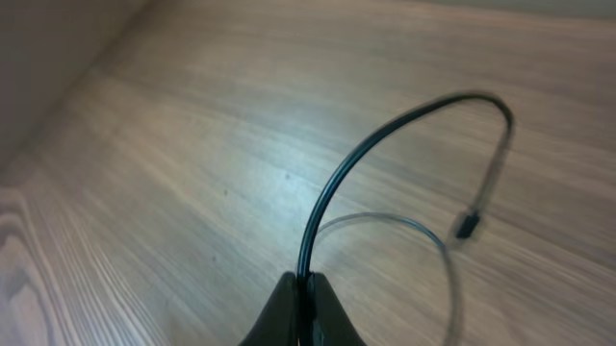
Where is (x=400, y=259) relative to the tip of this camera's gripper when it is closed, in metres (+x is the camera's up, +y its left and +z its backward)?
(-0.043, -0.086, -0.185)

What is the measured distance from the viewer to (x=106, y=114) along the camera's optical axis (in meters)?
0.575

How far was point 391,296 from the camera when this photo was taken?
27.0 cm

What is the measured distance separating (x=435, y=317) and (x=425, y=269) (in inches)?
1.50

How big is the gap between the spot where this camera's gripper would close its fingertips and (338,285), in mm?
210

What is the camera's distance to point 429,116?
0.327 meters

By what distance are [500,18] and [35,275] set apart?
70.9 cm

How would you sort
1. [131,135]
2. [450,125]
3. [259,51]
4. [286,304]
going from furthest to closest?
[131,135]
[259,51]
[450,125]
[286,304]

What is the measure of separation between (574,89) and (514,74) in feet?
0.167

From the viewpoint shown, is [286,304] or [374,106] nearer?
[286,304]

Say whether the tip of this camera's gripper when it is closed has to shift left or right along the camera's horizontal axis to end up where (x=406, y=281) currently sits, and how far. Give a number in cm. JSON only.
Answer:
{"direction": "right", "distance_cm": 8.9}

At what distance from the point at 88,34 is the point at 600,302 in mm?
899

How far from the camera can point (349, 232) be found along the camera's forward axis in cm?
30.7

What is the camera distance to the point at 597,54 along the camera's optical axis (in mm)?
290

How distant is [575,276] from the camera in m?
0.229

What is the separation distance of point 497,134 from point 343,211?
16.4 centimetres

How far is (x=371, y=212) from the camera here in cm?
30.8

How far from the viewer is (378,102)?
0.359 metres

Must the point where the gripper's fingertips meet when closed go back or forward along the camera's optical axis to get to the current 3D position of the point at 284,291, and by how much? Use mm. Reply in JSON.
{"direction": "back", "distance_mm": 17}

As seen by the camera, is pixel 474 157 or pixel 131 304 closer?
pixel 474 157

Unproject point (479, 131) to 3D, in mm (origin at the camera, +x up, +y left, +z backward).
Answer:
(40, -170, -301)

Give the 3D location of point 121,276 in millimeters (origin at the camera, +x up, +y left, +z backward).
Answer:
(-133, 234, -395)

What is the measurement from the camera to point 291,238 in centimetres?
32.9

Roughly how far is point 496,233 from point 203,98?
424 millimetres

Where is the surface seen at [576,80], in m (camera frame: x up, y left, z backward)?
(0.086, -0.252, -0.287)

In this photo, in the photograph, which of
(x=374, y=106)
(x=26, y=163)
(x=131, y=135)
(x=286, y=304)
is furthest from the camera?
(x=26, y=163)
